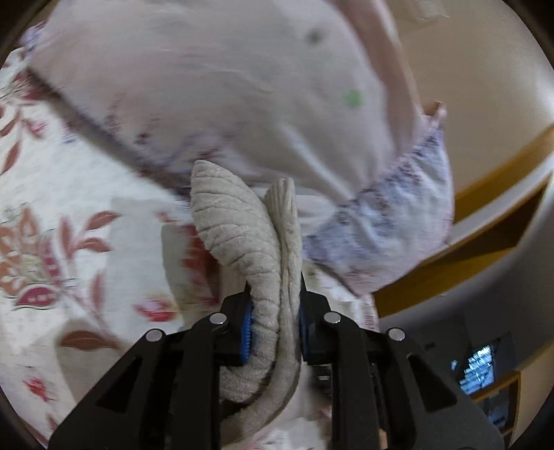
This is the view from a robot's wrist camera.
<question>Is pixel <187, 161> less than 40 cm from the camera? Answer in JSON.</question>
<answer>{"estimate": true}</answer>
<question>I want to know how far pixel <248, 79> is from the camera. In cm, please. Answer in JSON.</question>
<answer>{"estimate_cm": 13.5}</answer>
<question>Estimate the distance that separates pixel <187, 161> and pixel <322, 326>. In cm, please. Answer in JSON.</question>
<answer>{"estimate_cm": 18.0}</answer>
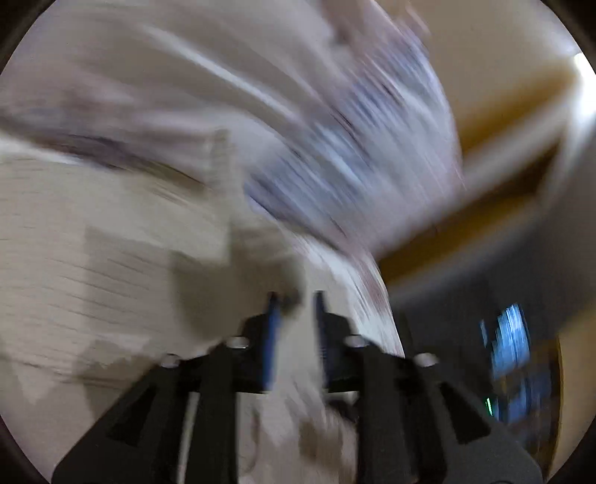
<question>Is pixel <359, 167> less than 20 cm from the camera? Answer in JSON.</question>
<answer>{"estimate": false}</answer>
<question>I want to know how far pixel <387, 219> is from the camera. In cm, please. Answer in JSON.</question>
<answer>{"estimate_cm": 45.9}</answer>
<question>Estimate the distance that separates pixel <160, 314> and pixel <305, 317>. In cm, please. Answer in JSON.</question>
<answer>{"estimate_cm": 19.3}</answer>
